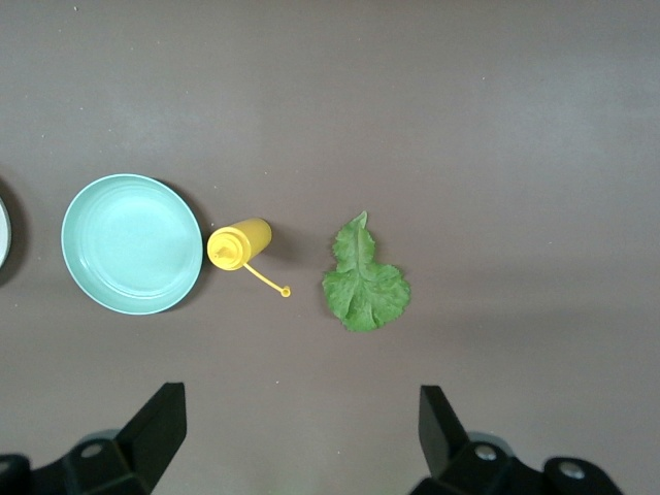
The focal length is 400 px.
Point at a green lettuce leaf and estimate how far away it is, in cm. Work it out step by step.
Location: (364, 279)
Opposite edges: (335, 239), (385, 324)
Size in the image = sqrt((385 - 335)^2 + (324 - 239)^2) = 99 px
Actual size ≈ 14.4 cm
Distance = focal length * actual size / size in the image = 400 * 14.4 / 99 = 58.2 cm
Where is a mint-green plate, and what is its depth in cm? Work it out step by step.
Location: (131, 242)
Opposite edges: (79, 192), (184, 296)
Size in the image = sqrt((184 - 79)^2 + (296 - 192)^2) = 148 px
Actual size ≈ 19.8 cm
Distance = focal length * actual size / size in the image = 400 * 19.8 / 148 = 53.5 cm
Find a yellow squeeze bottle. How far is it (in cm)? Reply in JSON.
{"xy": [240, 244], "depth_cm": 41.9}
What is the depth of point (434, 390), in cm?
14.1
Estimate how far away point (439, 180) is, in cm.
54.5
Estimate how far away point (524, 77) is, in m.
0.519
